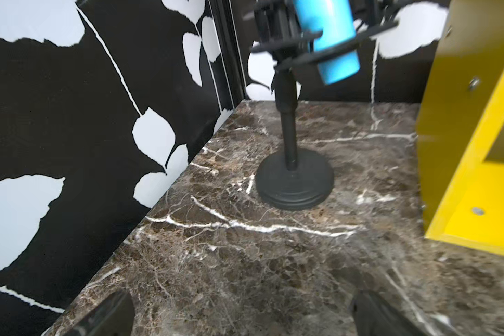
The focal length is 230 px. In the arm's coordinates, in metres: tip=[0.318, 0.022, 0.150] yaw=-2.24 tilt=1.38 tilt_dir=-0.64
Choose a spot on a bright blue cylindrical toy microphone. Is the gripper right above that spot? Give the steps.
Bright blue cylindrical toy microphone: pixel (322, 4)
Going straight down, the gripper lands: below the image
Offset right in the image ≈ 0.065 m
Offset up in the image ≈ 0.136 m
Image right, in the arm's axes = (cos(yaw), sin(yaw)) = (cos(-2.24), sin(-2.24)) = (-0.620, -0.784)
Image up, in the arm's axes = (-sin(yaw), cos(yaw)) = (0.784, -0.620)
Move = offset right × image right + offset up × image up = 0.065 × (-0.620, -0.784) + 0.136 × (0.784, -0.620) = (0.066, -0.135) m
Goal = tip + move = (0.318, 0.022) + (0.066, -0.135) = (0.384, -0.113) m
Length of the move = √(0.066² + (-0.135)²) = 0.150 m
Lined up (within 0.02 m)? 0.150 ≥ 0.02, so no
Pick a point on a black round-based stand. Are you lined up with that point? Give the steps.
Black round-based stand: pixel (294, 178)
Going straight down, the gripper lands: below the image
Offset right in the image ≈ 0.052 m
Offset up in the image ≈ 0.191 m
Image right, in the arm's axes = (cos(yaw), sin(yaw)) = (cos(-2.24), sin(-2.24)) = (-0.620, -0.784)
Image up, in the arm's axes = (-sin(yaw), cos(yaw)) = (0.784, -0.620)
Move = offset right × image right + offset up × image up = 0.052 × (-0.620, -0.784) + 0.191 × (0.784, -0.620) = (0.118, -0.159) m
Goal = tip + move = (0.318, 0.022) + (0.118, -0.159) = (0.436, -0.137) m
Length of the move = √(0.118² + (-0.159)²) = 0.198 m
Lined up (within 0.02 m)? 0.198 ≥ 0.02, so no
